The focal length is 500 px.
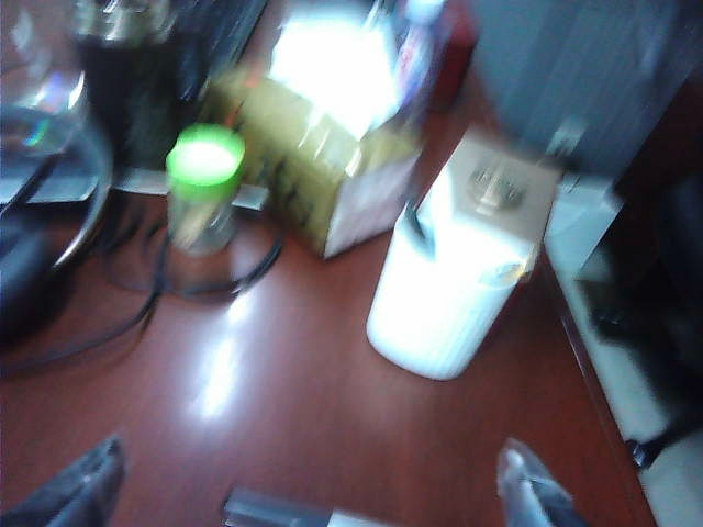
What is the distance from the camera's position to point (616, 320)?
1.54 metres

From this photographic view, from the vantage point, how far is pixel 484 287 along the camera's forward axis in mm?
306

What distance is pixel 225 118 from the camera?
45.4cm

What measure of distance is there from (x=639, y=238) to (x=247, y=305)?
1.46 m

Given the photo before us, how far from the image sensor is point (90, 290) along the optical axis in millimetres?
370

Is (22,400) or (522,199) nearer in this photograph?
(22,400)

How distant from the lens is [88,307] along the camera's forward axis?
0.36 m

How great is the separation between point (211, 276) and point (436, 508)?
238 mm

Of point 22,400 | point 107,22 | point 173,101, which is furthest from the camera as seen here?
point 173,101

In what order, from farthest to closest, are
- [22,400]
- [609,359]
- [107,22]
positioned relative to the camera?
1. [609,359]
2. [107,22]
3. [22,400]

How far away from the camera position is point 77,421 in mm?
300

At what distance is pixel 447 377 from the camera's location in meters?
0.36

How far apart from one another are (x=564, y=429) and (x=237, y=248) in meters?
0.29

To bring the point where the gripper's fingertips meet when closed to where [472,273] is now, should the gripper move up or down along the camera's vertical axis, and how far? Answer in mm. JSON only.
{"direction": "up", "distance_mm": 32}

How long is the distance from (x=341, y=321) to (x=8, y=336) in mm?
227

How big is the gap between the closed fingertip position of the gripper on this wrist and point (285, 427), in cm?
23.9

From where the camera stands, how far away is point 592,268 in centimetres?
171.5

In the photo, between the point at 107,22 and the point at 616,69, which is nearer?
the point at 107,22

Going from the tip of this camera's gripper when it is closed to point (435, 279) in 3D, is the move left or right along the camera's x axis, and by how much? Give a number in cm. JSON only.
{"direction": "right", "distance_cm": 5.6}

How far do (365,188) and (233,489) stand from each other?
239 millimetres

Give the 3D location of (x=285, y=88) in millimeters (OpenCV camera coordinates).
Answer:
(-69, -160, 453)

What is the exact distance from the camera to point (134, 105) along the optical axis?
413 mm

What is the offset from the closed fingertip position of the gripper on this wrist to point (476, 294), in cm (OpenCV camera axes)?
(8.1, -1.9, 21.5)

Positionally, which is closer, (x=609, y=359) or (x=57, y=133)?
(x=57, y=133)

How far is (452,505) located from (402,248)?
0.526 ft

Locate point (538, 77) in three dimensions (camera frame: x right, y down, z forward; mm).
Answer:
(545, -575, 1535)

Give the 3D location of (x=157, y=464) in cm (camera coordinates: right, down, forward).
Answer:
(-11.8, 11.6, 29.0)
